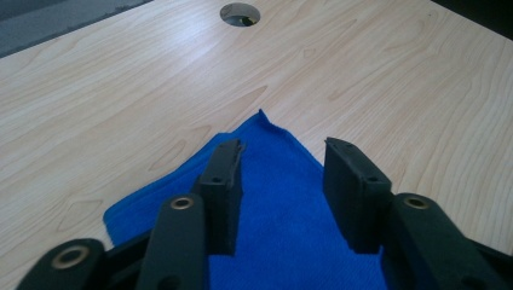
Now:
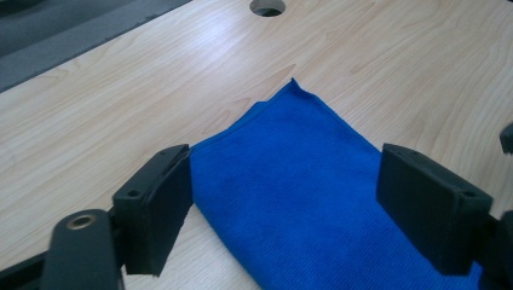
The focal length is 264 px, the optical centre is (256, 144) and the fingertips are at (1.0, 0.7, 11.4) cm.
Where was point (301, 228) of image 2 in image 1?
out of view
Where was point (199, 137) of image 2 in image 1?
[144, 174]
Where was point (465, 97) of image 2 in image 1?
[449, 134]
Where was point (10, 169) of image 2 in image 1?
out of view
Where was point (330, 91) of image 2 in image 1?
[305, 121]
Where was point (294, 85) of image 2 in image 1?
[262, 117]
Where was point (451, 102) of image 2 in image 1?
[435, 139]
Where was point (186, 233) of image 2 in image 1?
out of view
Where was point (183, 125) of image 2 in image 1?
[126, 157]
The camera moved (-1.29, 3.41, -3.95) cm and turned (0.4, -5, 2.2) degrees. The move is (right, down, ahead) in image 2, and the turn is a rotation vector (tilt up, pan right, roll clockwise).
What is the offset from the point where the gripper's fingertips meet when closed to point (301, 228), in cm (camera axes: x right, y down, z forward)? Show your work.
In image 1: out of view, so can't triangulate
Estimated depth ≈ 19.7 cm
Right of the camera = (x - centre x) × depth / focal length = (301 - 256) × 19.7 / 264 = 3.4 cm
Down from the camera = (y - centre y) × depth / focal length = (228 - 144) × 19.7 / 264 = 6.3 cm
From the fingertips = (right, down, depth) - fingertips = (3.4, 6.3, 19.7) - (1.0, 0.7, 11.4) = (2.4, 5.6, 8.3) cm
If I closed now, would that point be between the fingertips? no
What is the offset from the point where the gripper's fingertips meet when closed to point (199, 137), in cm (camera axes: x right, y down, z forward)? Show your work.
In image 1: (144, 174)
Lens distortion: small
Without the rotation = (144, 174) rotated by (-0.4, 5, -2.2) degrees = (171, 179)
Parallax in y = 179 - 137 = 42 px
Pixels from centre = 179 - 144 = 35 px
Depth = (focal length × move down - pixels from centre × move ahead) / parallax = (264 × 3.41 - 35 × (-3.95)) / 42 = (900.24 - (-138.25)) / 42 = 1038.49 / 42 = 24.7 cm
Right of the camera ≈ -5.5 cm
Down from the camera ≈ -0.7 cm
From the fingertips = (right, down, depth) - fingertips = (-5.5, -0.7, 24.7) - (1.0, 0.7, 11.4) = (-6.5, -1.4, 13.3) cm
If I closed now, would that point be between the fingertips? no
